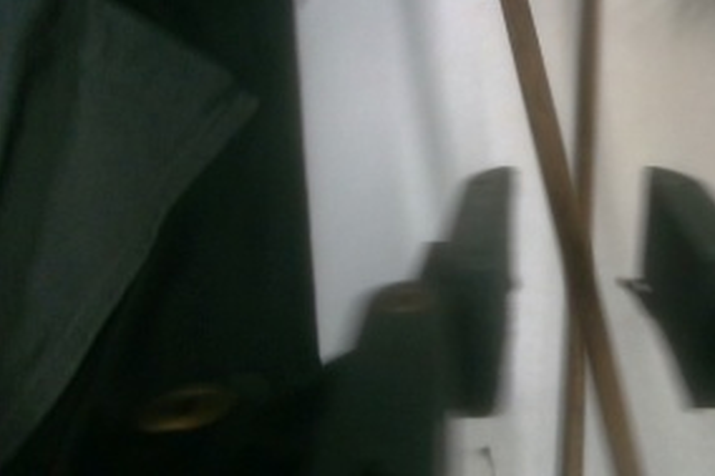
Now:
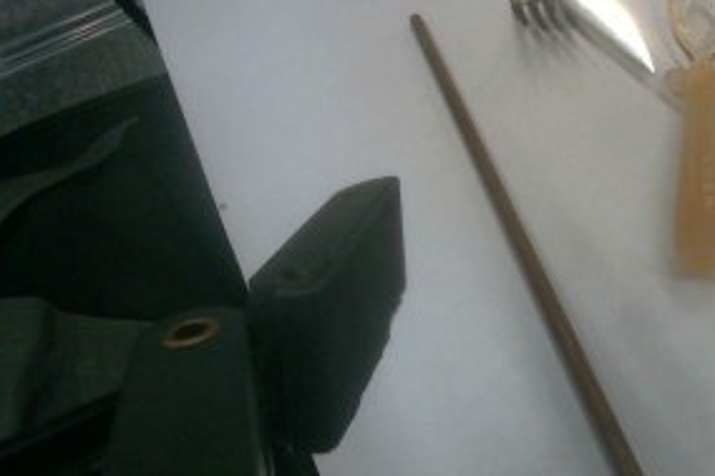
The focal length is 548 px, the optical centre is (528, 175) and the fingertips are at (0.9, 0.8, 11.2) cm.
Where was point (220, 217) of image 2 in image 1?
[295, 9]
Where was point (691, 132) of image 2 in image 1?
out of view
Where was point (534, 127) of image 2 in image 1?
[652, 88]
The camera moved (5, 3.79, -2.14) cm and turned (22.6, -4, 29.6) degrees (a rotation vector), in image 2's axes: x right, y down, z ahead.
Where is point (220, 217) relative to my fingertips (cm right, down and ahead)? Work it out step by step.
In image 1: (295, 9)
Lens distortion: small
With the camera's turn undone = (295, 9) rotated by (-22.6, 4, -29.6) degrees = (342, 345)
Disparity in y = 345 - 217 = 128 px
Pixels from centre = 345 - 175 = 170 px
Depth = (focal length * move down - pixels from centre * move ahead) / disparity = (548 * 3.79 - 170 * (-2.14)) / 128 = (2076.92 - (-363.8)) / 128 = 2440.72 / 128 = 19.1 cm
Right of the camera = (x - centre x) * depth / focal length = (220 - 528) * 19.1 / 548 = -10.7 cm
Down from the camera = (y - centre y) * depth / focal length = (217 - 175) * 19.1 / 548 = 1.5 cm
Offset = (right, down, depth) - fingertips = (-10.7, 1.5, 19.1) - (0.9, 0.8, 11.2) = (-11.6, 0.7, 7.9) cm
Is that point where the fingertips would close? no
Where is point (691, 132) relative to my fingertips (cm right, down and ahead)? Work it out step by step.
In image 1: out of view, so can't triangulate
Estimated depth: about 18.6 cm
Right of the camera = (x - centre x) * depth / focal length = (691 - 528) * 18.6 / 548 = 5.5 cm
Down from the camera = (y - centre y) * depth / focal length = (132 - 175) * 18.6 / 548 = -1.5 cm
Offset = (right, down, depth) - fingertips = (5.5, -1.5, 18.6) - (0.9, 0.8, 11.2) = (4.6, -2.3, 7.4) cm
Is that point where the fingertips would close? no
